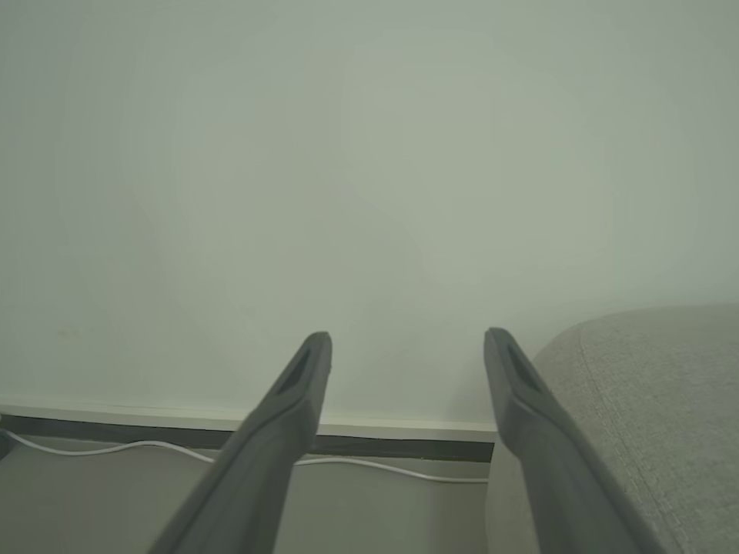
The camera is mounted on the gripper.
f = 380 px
1. Checking: how far is the point at (82,186) from the point at (478,535) (centimetres)? Return JSON.
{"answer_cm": 60.6}
2. Range to the point at (628,177) (centimetres)? Return JSON.
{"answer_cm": 34.3}
3. Guess how far the point at (218,344) is from the lens. Answer in centimetres. Return JSON.
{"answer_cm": 51.1}
4. How far into the scene is the point at (219,187), counting from the camera (centimetres)? Return JSON.
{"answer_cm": 41.1}
5. From this vantage point, how far off is the point at (39,445) (centimetres)? Return JSON.
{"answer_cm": 61.9}
6. between the point at (550,462) and the point at (478,535) which is further from camera
Return JSON.
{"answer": "point at (478,535)"}
